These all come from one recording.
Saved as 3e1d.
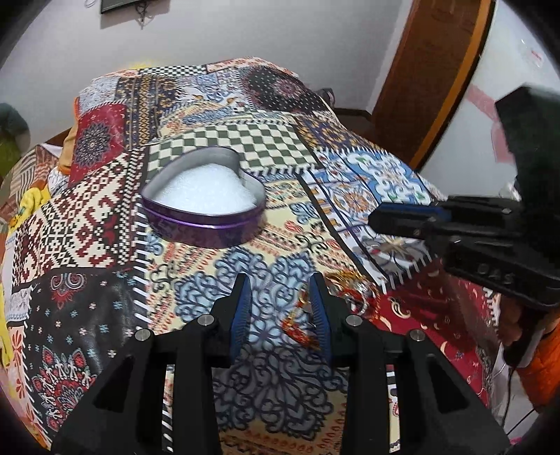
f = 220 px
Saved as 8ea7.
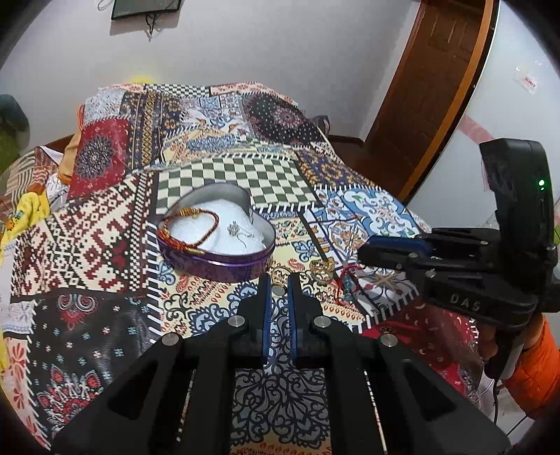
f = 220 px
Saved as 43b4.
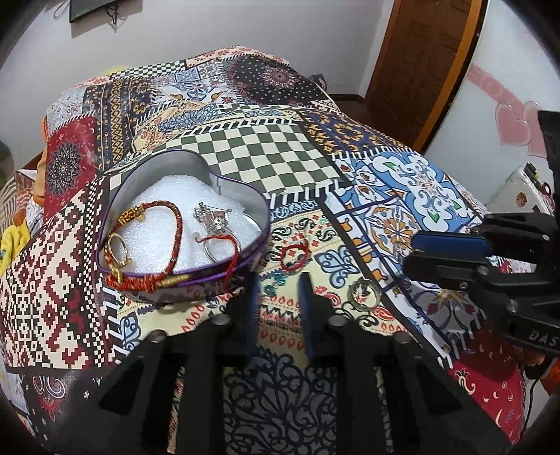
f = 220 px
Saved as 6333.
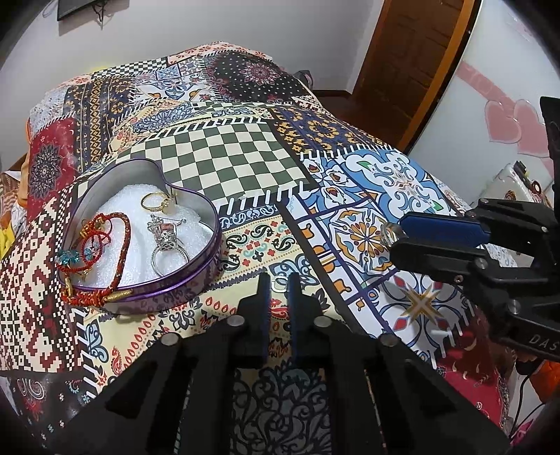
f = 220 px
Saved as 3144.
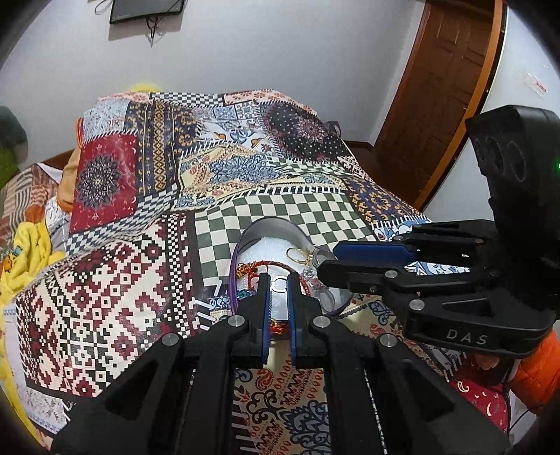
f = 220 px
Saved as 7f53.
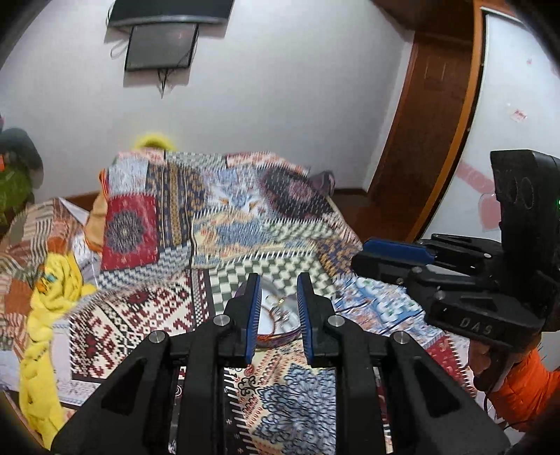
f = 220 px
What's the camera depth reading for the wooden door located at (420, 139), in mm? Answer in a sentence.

The range from the camera to the wooden door located at (420, 139) is 1490mm.

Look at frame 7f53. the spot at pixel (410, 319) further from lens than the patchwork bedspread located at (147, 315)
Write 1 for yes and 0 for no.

1

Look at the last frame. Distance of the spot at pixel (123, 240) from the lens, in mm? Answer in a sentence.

The image puts the spot at pixel (123, 240) at a depth of 424mm.

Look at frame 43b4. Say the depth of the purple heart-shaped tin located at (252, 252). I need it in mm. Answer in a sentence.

The depth of the purple heart-shaped tin located at (252, 252) is 108mm.

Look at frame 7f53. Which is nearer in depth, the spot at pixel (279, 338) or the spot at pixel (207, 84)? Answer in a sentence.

Between the spot at pixel (207, 84) and the spot at pixel (279, 338), the nearer to the camera turns out to be the spot at pixel (279, 338).

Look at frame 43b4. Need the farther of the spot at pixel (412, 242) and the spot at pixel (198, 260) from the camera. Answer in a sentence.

Between the spot at pixel (198, 260) and the spot at pixel (412, 242), the one that lies farther from the camera is the spot at pixel (412, 242).

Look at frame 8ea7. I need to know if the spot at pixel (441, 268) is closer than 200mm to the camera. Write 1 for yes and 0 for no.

1

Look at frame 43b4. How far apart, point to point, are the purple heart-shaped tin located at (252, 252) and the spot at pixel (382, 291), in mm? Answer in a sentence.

The straight-line distance between the purple heart-shaped tin located at (252, 252) and the spot at pixel (382, 291) is 87mm.

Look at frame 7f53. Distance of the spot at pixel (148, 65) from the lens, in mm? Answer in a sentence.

Looking through the camera, the spot at pixel (148, 65) is about 746mm away.

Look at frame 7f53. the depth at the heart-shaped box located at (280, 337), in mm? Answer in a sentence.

From the lens, the heart-shaped box located at (280, 337) is about 230mm away.

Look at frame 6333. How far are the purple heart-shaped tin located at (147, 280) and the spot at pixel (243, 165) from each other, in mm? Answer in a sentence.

A string stretched from the purple heart-shaped tin located at (147, 280) to the spot at pixel (243, 165) would measure 123mm.

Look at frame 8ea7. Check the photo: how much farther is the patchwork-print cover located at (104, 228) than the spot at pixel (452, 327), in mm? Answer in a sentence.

The patchwork-print cover located at (104, 228) is more remote from the camera than the spot at pixel (452, 327) by 30mm.

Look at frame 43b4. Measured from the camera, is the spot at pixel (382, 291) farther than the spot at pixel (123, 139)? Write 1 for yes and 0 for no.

0

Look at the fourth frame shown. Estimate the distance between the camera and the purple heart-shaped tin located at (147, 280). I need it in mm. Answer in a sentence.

The range from the camera to the purple heart-shaped tin located at (147, 280) is 86mm.

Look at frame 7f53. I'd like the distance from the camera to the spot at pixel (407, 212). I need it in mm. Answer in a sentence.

The spot at pixel (407, 212) has a depth from the camera of 1685mm.

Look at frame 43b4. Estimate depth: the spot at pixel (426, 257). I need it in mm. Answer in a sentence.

The spot at pixel (426, 257) is at a depth of 95mm.

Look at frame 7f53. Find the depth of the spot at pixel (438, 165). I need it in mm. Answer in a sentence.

The spot at pixel (438, 165) appears at a camera distance of 1354mm.

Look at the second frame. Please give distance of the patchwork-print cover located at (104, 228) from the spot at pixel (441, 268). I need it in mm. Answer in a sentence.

The segment joining the patchwork-print cover located at (104, 228) and the spot at pixel (441, 268) has a length of 295mm.

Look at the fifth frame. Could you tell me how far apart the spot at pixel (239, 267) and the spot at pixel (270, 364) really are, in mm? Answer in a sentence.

The spot at pixel (270, 364) lies at a distance from the spot at pixel (239, 267) of about 75mm.

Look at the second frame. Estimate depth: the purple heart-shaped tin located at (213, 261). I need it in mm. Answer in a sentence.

The purple heart-shaped tin located at (213, 261) sits 153mm from the camera.

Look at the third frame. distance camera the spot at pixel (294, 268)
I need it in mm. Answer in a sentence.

The distance between the camera and the spot at pixel (294, 268) comes out to 131mm.

